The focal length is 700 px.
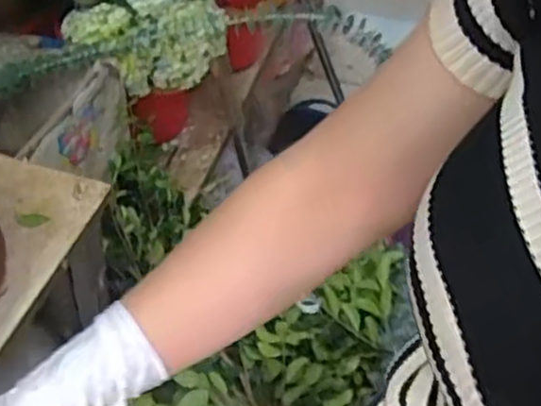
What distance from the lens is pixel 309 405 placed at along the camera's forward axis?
37.83 inches

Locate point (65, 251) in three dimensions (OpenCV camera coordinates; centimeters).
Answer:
(-21.3, 5.1, 70.6)

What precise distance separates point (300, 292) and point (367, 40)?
223.6 centimetres

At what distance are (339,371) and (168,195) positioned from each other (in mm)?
390

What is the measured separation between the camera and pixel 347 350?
106.8 centimetres

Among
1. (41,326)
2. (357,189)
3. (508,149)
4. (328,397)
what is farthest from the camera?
(328,397)

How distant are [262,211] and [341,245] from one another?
0.050 metres

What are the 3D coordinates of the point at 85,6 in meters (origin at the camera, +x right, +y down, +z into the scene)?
(-0.308, -0.328, 1.134)

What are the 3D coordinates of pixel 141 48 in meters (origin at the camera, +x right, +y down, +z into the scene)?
(-0.211, -0.251, 1.120)

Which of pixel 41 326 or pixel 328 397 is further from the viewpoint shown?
pixel 328 397

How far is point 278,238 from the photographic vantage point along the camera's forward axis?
42.2cm

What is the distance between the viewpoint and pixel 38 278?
67.9 cm

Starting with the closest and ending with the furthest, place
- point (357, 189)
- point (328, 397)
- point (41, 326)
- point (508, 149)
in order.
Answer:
point (508, 149)
point (357, 189)
point (41, 326)
point (328, 397)

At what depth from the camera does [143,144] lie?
1.187 m

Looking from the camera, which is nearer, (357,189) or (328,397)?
(357,189)

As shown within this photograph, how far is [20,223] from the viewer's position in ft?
2.426

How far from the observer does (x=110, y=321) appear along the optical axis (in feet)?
1.403

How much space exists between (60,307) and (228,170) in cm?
90.2

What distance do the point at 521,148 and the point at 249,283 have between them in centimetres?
20.5

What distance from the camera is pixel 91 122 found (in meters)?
1.054

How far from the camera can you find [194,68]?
118.0 cm

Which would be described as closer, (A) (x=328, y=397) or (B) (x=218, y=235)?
(B) (x=218, y=235)

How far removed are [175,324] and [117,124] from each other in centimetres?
75.9
